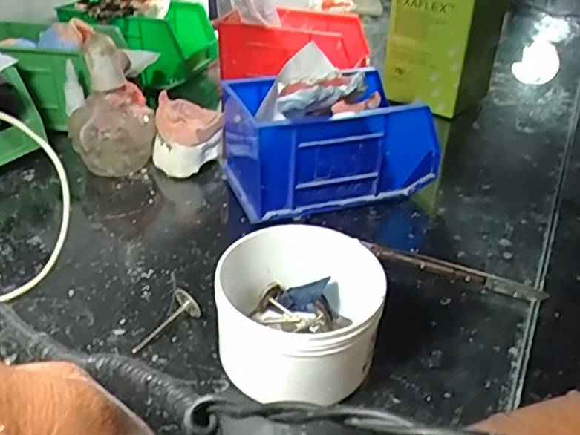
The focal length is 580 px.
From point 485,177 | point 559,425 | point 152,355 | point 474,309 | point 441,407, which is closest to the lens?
point 559,425

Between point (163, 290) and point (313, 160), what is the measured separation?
0.157 meters

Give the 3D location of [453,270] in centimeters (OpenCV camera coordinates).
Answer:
(11.6, 3.8, 41.4)

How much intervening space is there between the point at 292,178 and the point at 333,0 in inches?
24.26

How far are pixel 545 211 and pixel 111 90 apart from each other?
1.288 feet

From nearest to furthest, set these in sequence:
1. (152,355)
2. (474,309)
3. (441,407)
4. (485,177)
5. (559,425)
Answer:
1. (559,425)
2. (441,407)
3. (152,355)
4. (474,309)
5. (485,177)

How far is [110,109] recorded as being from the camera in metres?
0.509

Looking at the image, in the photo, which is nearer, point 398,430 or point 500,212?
point 398,430

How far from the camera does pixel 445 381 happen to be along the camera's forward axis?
33.6 cm

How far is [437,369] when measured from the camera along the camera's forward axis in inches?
13.66

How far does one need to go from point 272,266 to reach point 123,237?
0.475 ft

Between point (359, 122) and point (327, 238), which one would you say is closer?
point (327, 238)

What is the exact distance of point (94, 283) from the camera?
0.408 metres

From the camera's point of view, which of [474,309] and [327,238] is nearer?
[327,238]

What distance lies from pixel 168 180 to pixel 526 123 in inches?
16.62

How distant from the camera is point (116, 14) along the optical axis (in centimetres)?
66.7

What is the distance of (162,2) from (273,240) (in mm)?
489

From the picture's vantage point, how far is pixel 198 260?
43.2 cm

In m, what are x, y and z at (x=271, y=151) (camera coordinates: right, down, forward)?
(-0.014, -0.050, 0.444)

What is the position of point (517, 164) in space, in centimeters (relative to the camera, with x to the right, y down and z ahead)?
(23.0, -5.4, 58.8)

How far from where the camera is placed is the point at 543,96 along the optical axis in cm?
79.9

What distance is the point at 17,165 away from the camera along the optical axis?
1.791ft

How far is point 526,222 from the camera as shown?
19.23 inches
